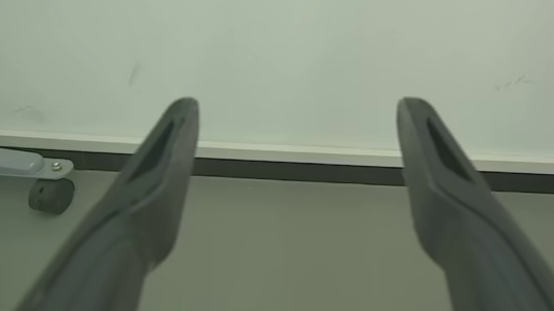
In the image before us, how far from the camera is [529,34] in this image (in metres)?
0.67

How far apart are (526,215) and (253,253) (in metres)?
0.44

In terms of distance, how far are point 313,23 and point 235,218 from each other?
1.044 feet

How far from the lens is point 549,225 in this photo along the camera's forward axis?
0.78 metres

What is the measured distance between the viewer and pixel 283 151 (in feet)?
2.61

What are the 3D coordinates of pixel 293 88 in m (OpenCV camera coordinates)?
(0.028, -0.102, 0.740)

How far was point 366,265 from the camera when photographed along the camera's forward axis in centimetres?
71.9

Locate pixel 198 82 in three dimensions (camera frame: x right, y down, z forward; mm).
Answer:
(-116, -110, 744)

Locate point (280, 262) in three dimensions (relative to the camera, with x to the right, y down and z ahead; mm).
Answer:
(8, 149, 720)

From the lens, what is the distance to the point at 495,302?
7.2 centimetres

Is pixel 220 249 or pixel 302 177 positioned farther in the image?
pixel 302 177

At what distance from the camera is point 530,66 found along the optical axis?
2.283 feet

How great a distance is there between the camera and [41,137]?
2.625 feet

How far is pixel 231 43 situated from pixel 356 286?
381 mm

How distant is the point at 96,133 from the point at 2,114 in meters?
0.15

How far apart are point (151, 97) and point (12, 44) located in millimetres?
214

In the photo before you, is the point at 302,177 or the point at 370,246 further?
the point at 302,177

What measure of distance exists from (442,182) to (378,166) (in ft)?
2.42

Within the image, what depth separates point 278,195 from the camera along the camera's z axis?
0.82 m

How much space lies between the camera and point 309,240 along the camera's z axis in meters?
0.75
